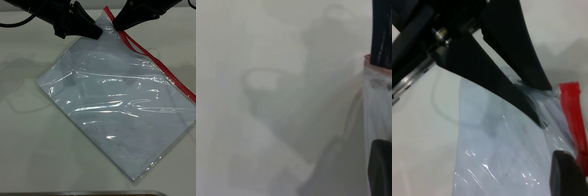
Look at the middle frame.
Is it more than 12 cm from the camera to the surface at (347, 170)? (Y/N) Y
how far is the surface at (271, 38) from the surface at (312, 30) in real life 6.4 cm
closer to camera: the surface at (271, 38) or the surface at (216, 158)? the surface at (216, 158)
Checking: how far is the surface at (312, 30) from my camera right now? 37.1 cm
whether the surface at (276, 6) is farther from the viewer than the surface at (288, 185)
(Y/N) Y
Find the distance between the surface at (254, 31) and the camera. 35.7 cm
